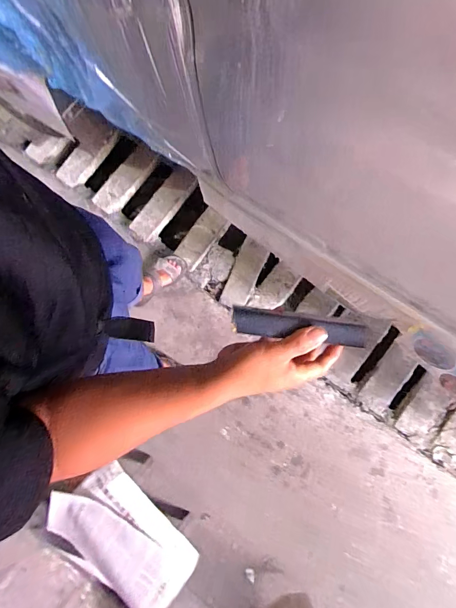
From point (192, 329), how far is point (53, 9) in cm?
95.9

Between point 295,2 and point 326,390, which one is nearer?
point 295,2

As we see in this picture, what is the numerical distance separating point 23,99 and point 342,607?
6.781 feet

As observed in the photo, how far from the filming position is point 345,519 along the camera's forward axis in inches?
48.10

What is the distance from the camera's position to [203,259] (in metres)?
1.43

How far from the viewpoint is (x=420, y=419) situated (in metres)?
1.29

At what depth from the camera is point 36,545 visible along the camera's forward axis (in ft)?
3.29

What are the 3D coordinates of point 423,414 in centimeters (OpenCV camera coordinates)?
(71.3, 40.5, 128.9)

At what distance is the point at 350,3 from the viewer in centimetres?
28.6

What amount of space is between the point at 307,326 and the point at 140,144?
4.639 ft

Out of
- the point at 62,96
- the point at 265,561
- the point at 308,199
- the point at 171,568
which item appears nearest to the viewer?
the point at 308,199

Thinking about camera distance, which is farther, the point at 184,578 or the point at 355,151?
the point at 184,578

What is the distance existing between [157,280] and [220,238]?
0.30 metres

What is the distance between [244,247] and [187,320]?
375mm

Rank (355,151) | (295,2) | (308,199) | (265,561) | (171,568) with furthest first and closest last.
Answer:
1. (265,561)
2. (171,568)
3. (308,199)
4. (355,151)
5. (295,2)

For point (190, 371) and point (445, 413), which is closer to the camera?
point (190, 371)

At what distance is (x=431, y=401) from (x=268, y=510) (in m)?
0.71

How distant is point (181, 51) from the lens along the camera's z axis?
47.8cm

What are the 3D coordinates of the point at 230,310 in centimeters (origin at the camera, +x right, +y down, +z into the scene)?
(0.7, 2.4, 136.1)

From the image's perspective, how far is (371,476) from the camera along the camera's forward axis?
1.25 metres

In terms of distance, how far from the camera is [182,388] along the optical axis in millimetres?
382

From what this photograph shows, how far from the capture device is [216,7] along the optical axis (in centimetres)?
38.0

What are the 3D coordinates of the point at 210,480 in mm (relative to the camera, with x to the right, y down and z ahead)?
(-65, 635, 1270)
